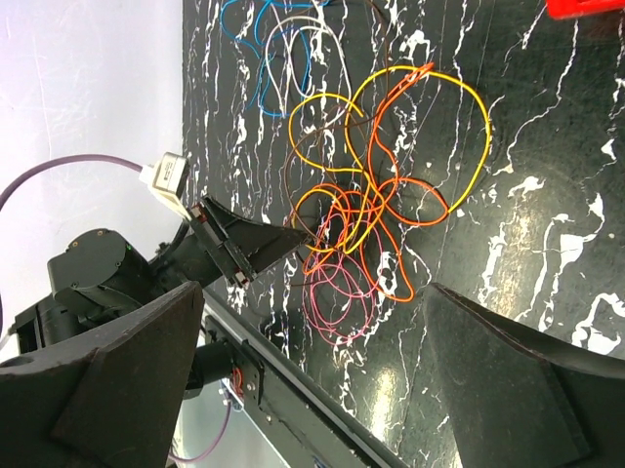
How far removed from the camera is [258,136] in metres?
0.517

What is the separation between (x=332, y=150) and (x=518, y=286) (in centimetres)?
22.4

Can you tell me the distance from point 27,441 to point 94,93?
769mm

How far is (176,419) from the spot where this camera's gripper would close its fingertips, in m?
0.064

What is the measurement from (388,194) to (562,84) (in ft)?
0.513

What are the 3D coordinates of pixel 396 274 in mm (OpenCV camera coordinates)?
(75, 34, 356)

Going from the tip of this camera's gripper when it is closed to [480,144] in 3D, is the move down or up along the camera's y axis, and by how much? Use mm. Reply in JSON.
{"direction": "up", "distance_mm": 88}

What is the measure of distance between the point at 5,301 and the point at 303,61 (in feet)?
2.262

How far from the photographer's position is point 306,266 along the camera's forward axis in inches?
18.30

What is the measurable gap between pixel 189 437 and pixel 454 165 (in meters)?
0.908

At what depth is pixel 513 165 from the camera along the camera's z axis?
0.865 ft

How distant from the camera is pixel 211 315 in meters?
0.712

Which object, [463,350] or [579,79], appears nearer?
[463,350]

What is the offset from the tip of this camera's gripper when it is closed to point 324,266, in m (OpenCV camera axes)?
(0.011, 0.013, 0.288)

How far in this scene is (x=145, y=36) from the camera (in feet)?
2.302

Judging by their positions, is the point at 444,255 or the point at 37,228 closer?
the point at 444,255

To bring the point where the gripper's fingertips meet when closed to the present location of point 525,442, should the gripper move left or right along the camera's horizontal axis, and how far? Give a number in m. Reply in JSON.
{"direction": "right", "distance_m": 0.044}

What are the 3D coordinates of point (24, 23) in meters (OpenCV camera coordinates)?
(-0.457, -0.336, 0.594)

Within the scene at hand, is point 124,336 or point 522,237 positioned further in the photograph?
point 522,237

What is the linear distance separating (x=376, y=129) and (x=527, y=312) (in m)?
0.200

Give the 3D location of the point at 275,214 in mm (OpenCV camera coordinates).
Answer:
(-53, -31, 506)

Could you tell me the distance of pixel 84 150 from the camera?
0.696 meters

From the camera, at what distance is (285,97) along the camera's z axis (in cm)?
45.8

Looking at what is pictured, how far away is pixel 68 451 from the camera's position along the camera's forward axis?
70mm

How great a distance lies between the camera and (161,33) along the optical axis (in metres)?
0.717

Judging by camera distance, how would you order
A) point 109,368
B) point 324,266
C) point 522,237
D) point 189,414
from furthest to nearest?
point 189,414
point 324,266
point 522,237
point 109,368

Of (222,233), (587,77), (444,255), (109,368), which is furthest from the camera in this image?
(222,233)
